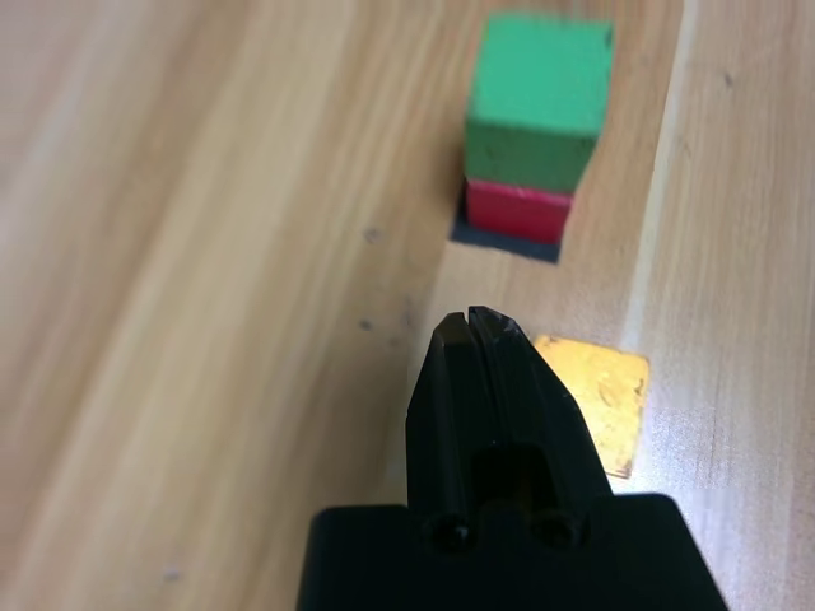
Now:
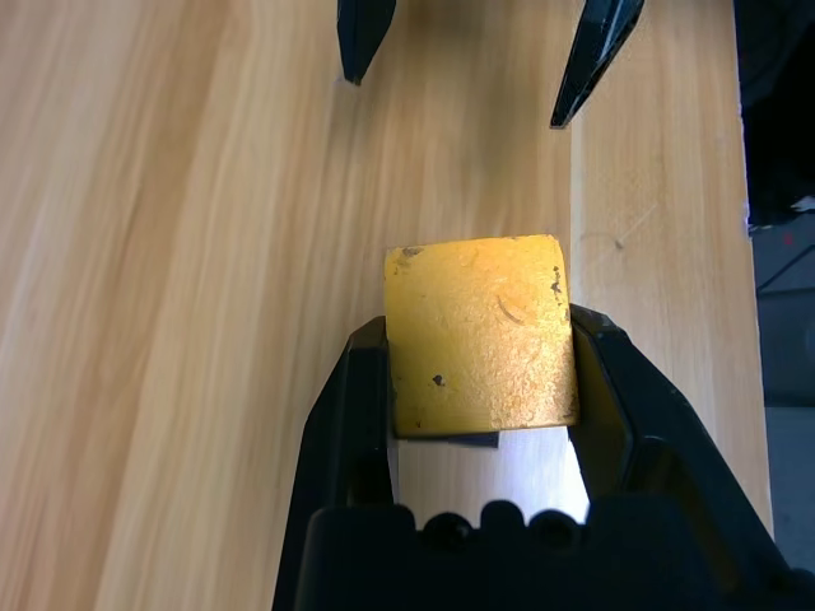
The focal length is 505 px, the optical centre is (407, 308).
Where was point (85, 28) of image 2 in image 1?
out of view
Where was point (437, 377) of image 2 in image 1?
moved
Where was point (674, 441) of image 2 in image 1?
on the gripper
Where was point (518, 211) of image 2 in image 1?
[619, 34]
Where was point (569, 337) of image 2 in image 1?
moved
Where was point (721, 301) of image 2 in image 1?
out of view
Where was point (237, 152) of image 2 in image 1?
out of view
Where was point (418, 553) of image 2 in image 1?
on the gripper
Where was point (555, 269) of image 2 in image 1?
moved
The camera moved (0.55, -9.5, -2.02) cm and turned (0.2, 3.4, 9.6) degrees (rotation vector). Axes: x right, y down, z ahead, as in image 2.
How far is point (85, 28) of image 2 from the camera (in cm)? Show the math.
Same point in image 1: out of view, so can't triangulate
Depth ≈ 30.9 cm
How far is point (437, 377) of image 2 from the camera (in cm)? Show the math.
Same point in image 1: it moved, so can't triangulate
Depth ≈ 10.8 cm
